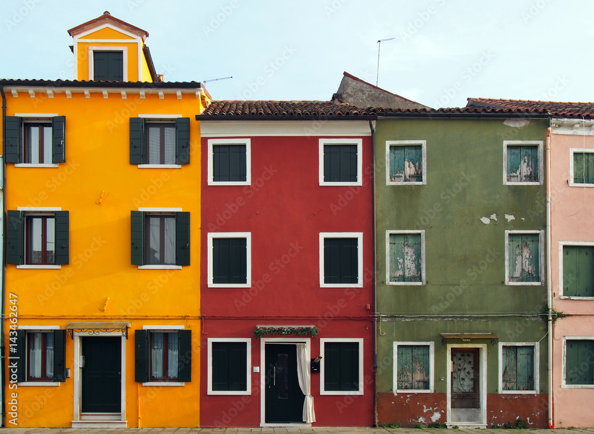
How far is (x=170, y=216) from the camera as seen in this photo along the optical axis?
14.1 meters

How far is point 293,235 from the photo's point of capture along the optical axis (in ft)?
46.1

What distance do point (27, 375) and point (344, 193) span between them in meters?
10.5

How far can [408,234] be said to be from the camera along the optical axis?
1416cm

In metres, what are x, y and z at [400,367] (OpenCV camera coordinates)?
(3.00, 4.34, 13.84)

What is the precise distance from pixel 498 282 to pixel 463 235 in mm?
1694

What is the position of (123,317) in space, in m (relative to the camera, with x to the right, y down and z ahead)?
(-4.98, 2.87, 13.71)

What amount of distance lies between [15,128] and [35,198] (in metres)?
2.10

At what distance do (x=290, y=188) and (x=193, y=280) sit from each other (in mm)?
3880

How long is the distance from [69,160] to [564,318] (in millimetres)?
15096

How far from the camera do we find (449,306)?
45.6 feet

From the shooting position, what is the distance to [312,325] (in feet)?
45.3

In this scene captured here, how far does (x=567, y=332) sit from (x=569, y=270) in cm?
179

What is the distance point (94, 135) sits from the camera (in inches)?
552

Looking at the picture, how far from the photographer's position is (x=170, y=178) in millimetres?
14008

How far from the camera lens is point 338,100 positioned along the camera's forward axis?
18875 millimetres

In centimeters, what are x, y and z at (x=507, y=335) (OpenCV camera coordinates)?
(610, 344, 1386)

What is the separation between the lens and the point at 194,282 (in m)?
13.9
